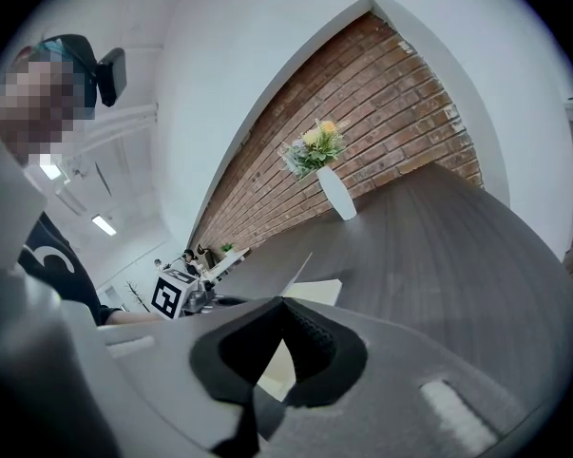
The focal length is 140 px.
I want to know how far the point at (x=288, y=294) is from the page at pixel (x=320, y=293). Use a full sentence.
Taking depth into account, the point at (x=288, y=294) and the page at pixel (x=320, y=293) are 9.0 cm apart.
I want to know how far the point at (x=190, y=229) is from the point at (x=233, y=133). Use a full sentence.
Taking depth into account, the point at (x=190, y=229) and the point at (x=233, y=133) are 192.0 cm apart.
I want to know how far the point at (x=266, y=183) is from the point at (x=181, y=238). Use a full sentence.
Taking depth into account, the point at (x=266, y=183) and the point at (x=181, y=238) are 296.9 cm apart.
